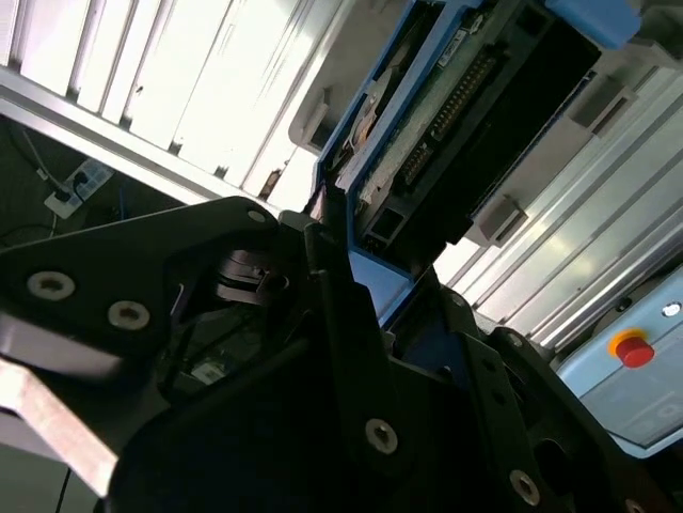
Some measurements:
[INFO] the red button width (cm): 2.7
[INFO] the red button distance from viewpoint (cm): 38.9
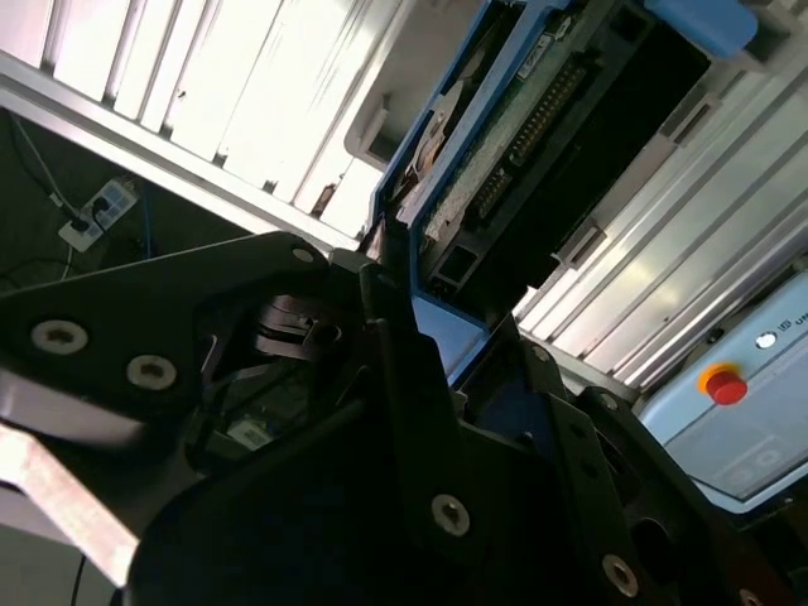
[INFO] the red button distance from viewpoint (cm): 41.7
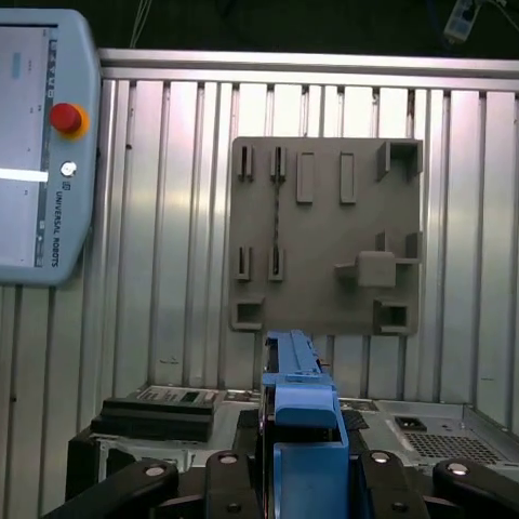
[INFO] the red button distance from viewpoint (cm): 43.1
